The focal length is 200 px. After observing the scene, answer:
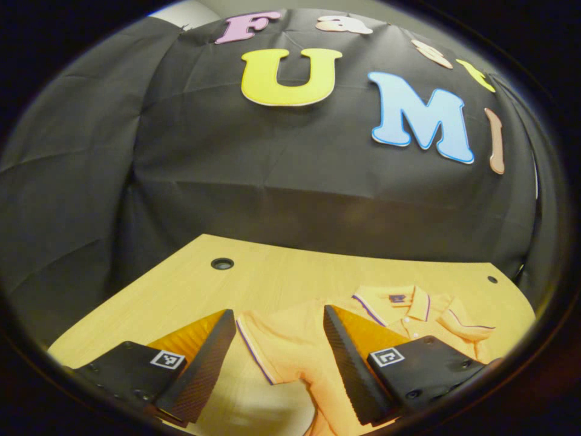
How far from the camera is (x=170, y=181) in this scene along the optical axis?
0.606 metres

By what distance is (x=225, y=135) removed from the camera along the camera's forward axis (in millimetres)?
549

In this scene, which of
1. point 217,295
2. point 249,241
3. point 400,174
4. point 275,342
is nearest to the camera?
point 275,342

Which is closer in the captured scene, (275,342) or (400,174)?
(275,342)

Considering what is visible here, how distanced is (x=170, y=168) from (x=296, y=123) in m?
0.479

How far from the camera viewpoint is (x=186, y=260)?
432 mm

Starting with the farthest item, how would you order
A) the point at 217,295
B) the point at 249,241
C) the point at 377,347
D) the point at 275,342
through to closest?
the point at 249,241
the point at 217,295
the point at 275,342
the point at 377,347

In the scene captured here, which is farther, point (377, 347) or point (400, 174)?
point (400, 174)

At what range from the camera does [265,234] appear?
1.965 ft

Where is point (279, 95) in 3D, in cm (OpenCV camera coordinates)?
(-2.8, -44.4, 50.1)

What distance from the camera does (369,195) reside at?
52.2 centimetres

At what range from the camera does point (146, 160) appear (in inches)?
23.56

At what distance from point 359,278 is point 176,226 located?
0.654 metres

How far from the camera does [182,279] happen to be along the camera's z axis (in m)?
0.351

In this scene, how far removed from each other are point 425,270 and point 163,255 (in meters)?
0.985

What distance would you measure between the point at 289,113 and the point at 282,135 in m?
0.088

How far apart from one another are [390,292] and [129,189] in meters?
1.028

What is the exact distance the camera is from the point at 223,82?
503mm

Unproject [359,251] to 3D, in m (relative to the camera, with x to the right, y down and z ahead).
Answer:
(0.212, 0.116, 0.562)

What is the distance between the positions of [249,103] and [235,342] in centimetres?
70.0

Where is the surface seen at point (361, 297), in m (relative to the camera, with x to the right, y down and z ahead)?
(0.142, 0.177, 0.337)

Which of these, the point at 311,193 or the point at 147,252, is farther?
the point at 147,252

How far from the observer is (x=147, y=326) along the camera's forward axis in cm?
20.0
